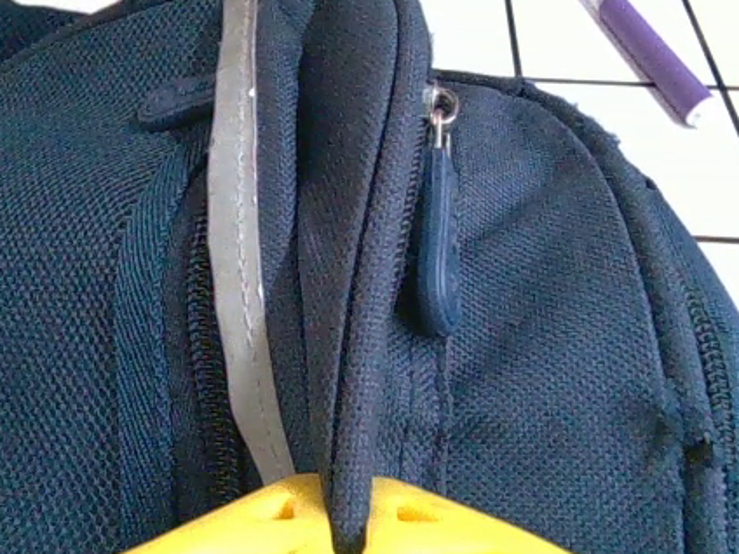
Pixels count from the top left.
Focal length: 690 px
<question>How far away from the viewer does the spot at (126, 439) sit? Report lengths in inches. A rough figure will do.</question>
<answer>About 4 in from the camera.</answer>
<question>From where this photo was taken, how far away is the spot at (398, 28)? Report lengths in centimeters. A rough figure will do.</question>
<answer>It's 12 cm away.</answer>
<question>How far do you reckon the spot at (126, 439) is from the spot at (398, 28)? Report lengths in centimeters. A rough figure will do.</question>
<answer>roughly 9 cm</answer>
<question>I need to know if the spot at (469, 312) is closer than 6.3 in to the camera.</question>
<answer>Yes.</answer>
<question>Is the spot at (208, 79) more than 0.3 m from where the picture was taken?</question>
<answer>No.</answer>
